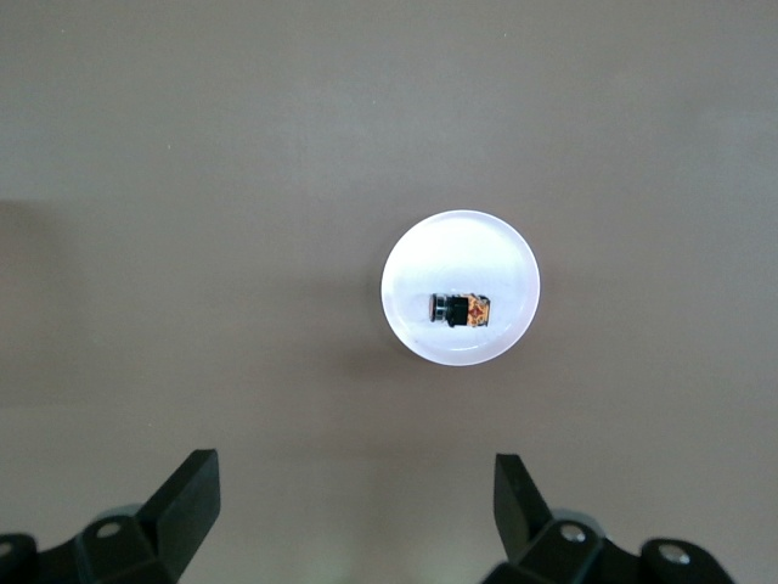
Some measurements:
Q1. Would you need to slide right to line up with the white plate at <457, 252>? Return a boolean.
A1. true

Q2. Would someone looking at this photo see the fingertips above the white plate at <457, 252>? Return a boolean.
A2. false

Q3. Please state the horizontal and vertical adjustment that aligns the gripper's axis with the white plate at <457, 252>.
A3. right: 3.6 inches / up: 2.5 inches

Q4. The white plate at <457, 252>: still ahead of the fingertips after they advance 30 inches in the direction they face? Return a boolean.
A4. false

